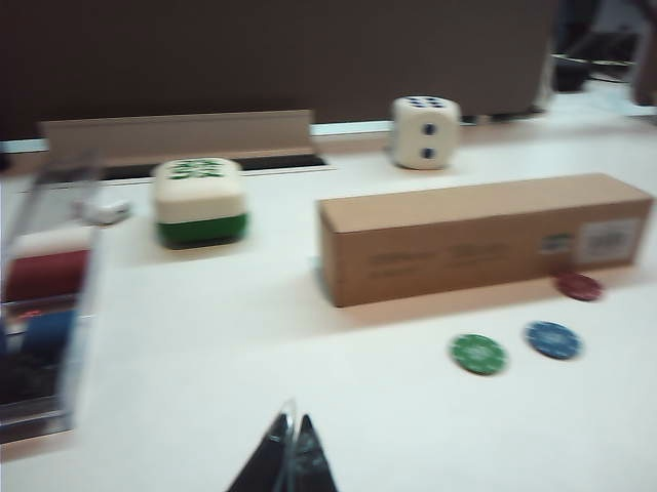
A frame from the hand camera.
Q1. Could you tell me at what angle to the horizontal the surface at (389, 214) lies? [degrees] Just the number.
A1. 0

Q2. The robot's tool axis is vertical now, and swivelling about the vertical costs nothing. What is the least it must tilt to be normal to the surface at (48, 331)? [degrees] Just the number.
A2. 16

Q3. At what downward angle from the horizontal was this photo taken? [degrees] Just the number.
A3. 30

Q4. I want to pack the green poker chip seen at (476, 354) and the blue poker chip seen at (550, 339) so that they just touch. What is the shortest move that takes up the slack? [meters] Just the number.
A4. 0.025

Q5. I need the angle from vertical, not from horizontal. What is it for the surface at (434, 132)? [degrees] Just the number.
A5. 4

